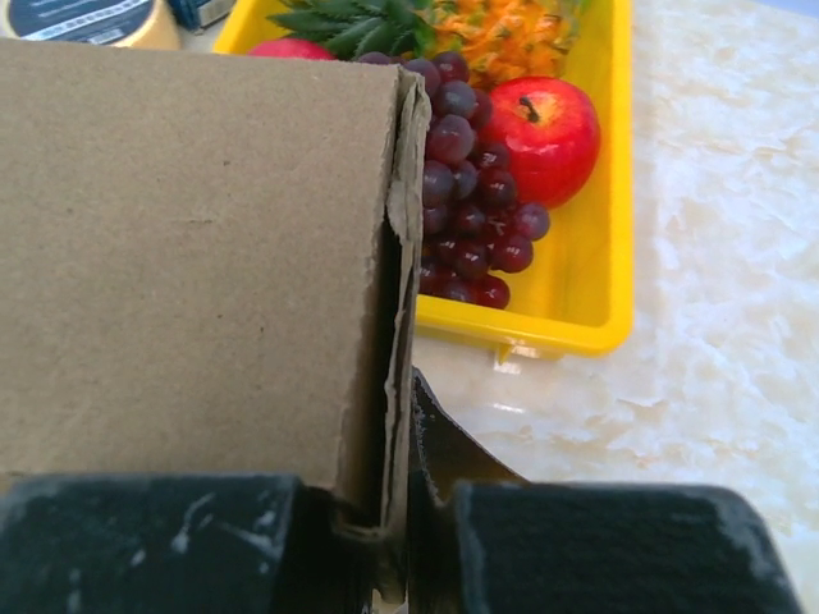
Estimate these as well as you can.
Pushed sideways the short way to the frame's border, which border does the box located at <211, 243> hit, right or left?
left

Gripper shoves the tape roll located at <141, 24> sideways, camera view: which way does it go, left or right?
left

